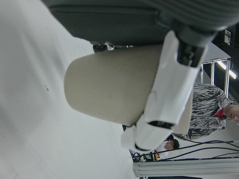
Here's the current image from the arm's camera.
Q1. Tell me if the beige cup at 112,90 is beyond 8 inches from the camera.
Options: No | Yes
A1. No

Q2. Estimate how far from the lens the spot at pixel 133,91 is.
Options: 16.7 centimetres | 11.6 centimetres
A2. 11.6 centimetres

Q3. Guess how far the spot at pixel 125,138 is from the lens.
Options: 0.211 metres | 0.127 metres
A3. 0.127 metres

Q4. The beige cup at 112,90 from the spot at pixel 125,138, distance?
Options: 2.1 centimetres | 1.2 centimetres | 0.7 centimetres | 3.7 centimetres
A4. 3.7 centimetres

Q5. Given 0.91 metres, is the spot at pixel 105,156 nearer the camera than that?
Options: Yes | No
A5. Yes

